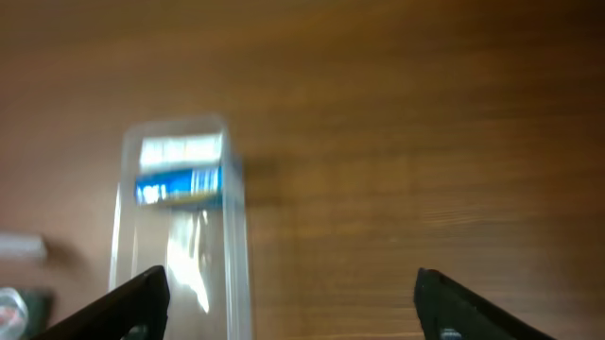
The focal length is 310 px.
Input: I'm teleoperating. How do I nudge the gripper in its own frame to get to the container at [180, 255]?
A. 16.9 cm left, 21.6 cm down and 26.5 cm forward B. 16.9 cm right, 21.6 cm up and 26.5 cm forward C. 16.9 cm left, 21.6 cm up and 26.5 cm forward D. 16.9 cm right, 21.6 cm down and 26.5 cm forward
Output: A. 16.9 cm left, 21.6 cm down and 26.5 cm forward
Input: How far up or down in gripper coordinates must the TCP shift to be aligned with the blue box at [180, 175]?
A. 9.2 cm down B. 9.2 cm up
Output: A. 9.2 cm down
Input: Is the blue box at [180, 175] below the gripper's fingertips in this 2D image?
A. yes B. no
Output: B. no
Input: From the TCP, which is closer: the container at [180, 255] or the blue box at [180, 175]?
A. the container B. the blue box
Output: B. the blue box
